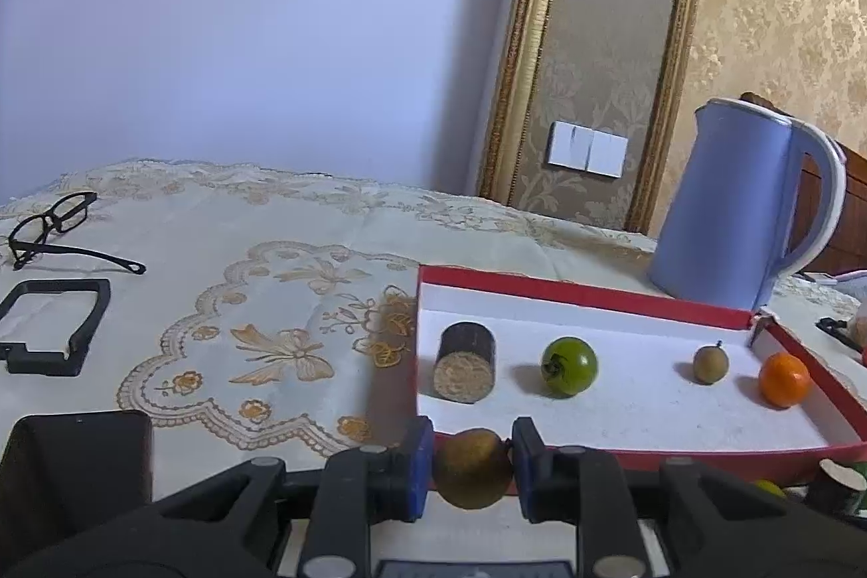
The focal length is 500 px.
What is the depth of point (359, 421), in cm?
24.0
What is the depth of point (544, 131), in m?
0.956
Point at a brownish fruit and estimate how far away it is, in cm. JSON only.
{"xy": [472, 466], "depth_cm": 13.0}
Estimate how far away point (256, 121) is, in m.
0.901
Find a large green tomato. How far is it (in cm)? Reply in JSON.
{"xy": [568, 364], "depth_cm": 28.4}
